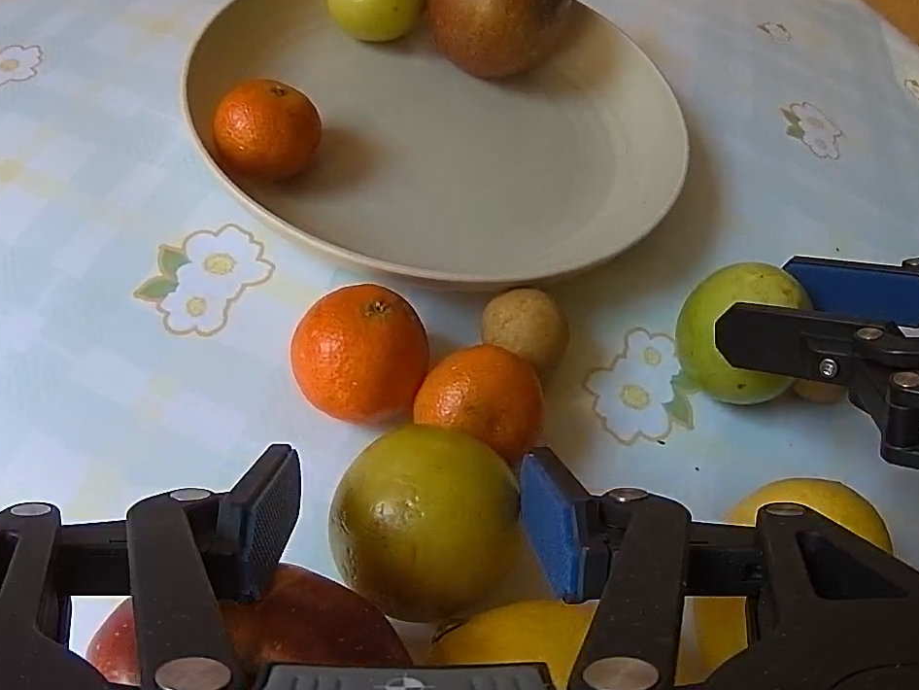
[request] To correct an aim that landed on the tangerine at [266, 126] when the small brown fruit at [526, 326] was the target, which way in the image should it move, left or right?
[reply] Right
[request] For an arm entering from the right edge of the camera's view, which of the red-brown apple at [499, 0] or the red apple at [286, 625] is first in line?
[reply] The red-brown apple
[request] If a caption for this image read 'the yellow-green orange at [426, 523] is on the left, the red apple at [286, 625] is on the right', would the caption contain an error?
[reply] Yes
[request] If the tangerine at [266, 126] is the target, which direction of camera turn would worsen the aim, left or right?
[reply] Right
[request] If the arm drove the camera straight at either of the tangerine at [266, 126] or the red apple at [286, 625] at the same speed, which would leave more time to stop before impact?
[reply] The tangerine
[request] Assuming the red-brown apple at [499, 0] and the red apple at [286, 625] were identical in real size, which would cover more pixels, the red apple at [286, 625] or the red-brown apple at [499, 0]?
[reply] The red apple
